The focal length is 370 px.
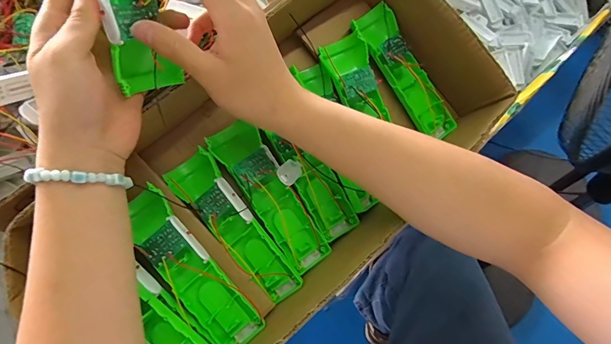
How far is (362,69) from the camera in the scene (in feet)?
1.247

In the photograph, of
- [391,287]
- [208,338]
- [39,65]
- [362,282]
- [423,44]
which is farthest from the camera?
[362,282]

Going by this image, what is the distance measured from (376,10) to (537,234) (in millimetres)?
274

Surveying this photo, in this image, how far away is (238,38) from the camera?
0.253 m

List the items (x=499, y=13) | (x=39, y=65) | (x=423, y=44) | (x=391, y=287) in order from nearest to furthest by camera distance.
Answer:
1. (x=39, y=65)
2. (x=423, y=44)
3. (x=499, y=13)
4. (x=391, y=287)

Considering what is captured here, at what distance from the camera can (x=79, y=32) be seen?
238 millimetres

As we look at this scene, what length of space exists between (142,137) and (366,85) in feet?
0.754

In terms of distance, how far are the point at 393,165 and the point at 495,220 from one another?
0.086 m

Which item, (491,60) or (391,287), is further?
(391,287)

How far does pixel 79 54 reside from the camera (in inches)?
9.35

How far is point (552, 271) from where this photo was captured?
266mm

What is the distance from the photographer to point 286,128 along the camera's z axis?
285 mm

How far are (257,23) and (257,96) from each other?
0.050 metres

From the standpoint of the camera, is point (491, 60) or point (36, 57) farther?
point (491, 60)

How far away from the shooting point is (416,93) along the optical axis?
0.419m

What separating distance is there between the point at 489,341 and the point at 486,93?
1.083 ft

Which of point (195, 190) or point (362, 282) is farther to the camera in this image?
point (362, 282)

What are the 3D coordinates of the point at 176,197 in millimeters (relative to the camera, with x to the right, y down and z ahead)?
(-122, 25, 348)

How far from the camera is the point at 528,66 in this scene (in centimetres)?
46.7

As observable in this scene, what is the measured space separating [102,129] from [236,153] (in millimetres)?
136

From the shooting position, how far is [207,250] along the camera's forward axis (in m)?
0.330

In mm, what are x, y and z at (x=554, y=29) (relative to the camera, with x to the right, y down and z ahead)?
(331, -189, 490)

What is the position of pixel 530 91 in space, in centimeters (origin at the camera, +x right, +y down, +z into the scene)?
(26.2, -9.4, 43.0)
